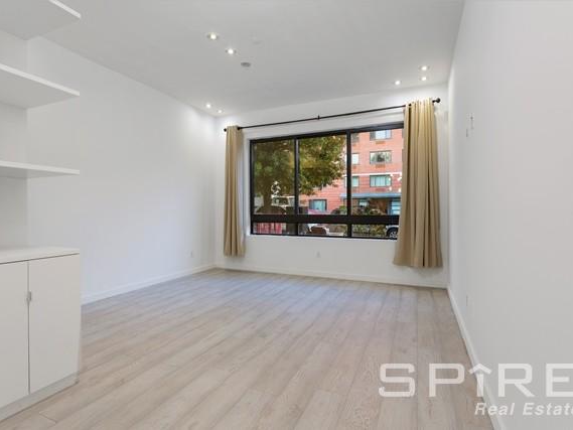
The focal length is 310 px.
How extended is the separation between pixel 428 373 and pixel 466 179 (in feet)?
4.99

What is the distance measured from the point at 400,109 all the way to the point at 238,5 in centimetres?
283

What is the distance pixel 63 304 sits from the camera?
70.9 inches

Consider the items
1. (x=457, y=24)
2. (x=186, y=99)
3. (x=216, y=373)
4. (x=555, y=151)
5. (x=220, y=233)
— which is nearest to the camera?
(x=555, y=151)

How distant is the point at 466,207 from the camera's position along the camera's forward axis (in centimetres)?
262

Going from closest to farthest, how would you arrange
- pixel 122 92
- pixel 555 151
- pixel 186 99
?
1. pixel 555 151
2. pixel 122 92
3. pixel 186 99

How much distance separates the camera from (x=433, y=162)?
14.0 ft

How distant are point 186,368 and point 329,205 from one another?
3.60 meters

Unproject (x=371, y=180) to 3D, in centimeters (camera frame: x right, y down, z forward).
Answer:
(131, -53, 489)

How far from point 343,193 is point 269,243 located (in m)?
1.54

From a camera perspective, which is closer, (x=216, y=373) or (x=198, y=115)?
(x=216, y=373)

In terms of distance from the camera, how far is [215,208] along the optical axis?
5.82 meters

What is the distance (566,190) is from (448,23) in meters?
2.78

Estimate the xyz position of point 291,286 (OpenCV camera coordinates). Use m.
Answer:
(0.07, 1.02, 4.45)

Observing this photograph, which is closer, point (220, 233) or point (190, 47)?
point (190, 47)

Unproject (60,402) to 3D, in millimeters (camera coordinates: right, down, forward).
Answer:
(-1257, 1043, 1674)

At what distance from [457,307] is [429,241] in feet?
4.08

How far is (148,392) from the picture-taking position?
5.86ft

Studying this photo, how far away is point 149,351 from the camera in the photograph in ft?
7.56

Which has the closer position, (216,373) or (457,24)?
(216,373)

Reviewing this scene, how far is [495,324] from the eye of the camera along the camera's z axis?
65.4 inches

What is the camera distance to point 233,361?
2.20 m

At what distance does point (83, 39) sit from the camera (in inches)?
121
